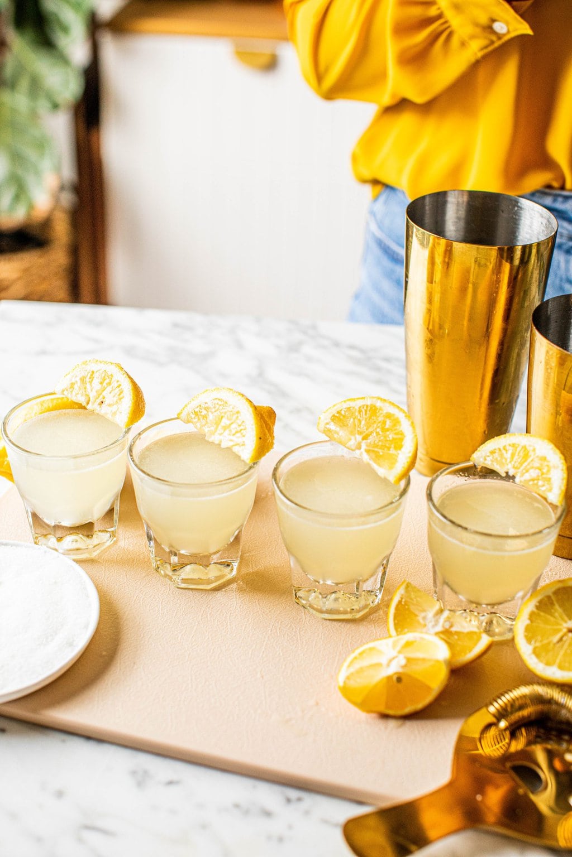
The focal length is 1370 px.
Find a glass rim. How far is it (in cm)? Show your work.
Pixel: (334, 514)
Edges: (272, 468), (398, 502)
Size in the image = sqrt((398 - 272)**2 + (502 - 468)**2) = 131 px
Real size ~ 7.0 cm
Distance from the camera = focal length * real size / size in the image = 1370 * 7.0 / 131 = 73.2 cm
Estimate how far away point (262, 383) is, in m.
0.993
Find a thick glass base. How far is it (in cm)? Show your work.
Pixel: (482, 613)
Edges: (433, 592), (514, 621)
Size in the image = sqrt((514 - 433)**2 + (621 - 592)**2) = 86 px
Real size ~ 4.7 cm
Distance from the camera = focal length * real size / size in the image = 1370 * 4.7 / 86 = 74.9 cm
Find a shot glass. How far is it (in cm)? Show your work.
Pixel: (337, 528)
Edges: (323, 441), (351, 617)
Size in the image = sqrt((351 - 323)**2 + (617 - 441)**2) = 178 px
Real size ~ 9.9 cm
Distance from the camera = focal length * real size / size in the image = 1370 * 9.9 / 178 = 76.2 cm
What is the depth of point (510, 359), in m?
0.845
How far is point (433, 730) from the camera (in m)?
0.681
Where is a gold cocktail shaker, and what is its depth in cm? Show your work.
Pixel: (469, 313)
Edges: (448, 463), (487, 193)
Size in the image = sqrt((487 - 448)**2 + (463 - 193)**2) = 273 px
Real size ~ 17.0 cm
Distance from the camera = focal length * real size / size in the image = 1370 * 17.0 / 273 = 85.3 cm
